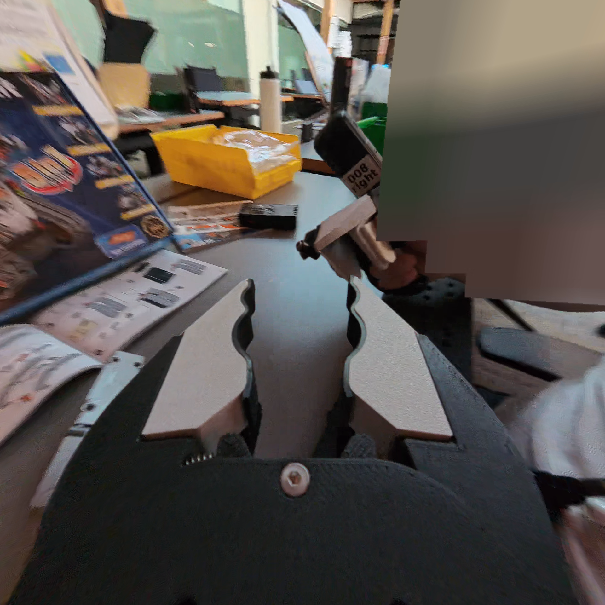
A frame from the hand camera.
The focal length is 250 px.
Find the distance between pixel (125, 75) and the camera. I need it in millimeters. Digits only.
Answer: 1488
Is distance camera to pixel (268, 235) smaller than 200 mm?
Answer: no
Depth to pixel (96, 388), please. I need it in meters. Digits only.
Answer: 0.178
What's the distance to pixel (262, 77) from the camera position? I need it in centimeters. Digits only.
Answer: 81.8
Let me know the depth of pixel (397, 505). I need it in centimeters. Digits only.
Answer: 4.7
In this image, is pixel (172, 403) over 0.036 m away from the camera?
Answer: yes
